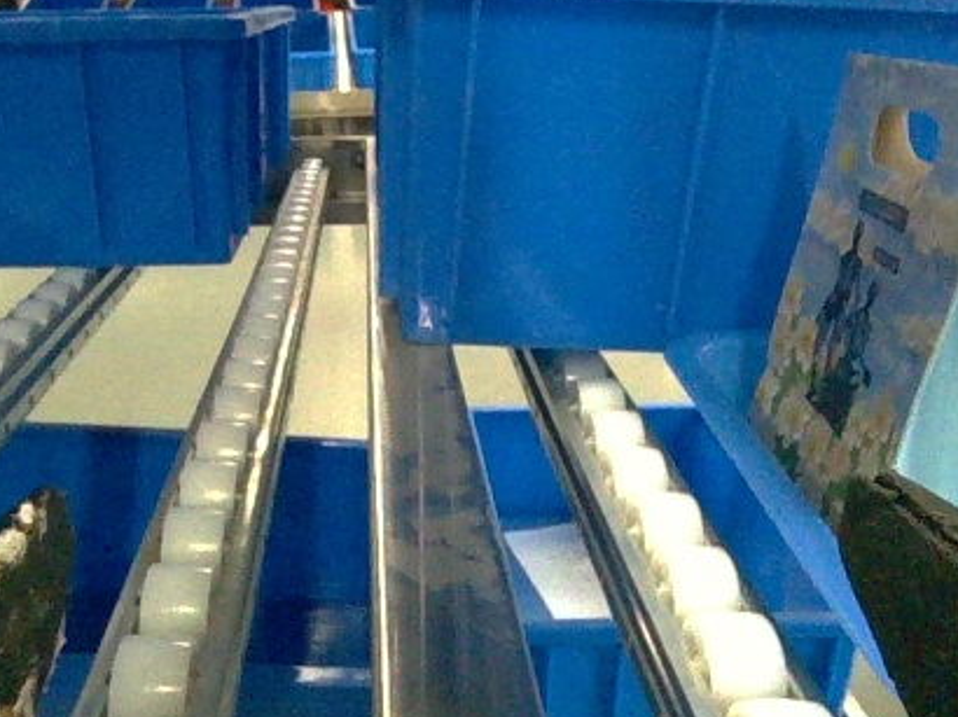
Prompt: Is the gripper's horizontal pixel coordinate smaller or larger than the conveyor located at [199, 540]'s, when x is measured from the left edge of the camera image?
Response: Larger

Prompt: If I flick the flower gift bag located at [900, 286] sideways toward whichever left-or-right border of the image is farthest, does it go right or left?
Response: Left

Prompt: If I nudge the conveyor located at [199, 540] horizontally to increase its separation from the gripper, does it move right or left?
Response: Left

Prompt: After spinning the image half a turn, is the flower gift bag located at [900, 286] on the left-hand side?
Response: Yes

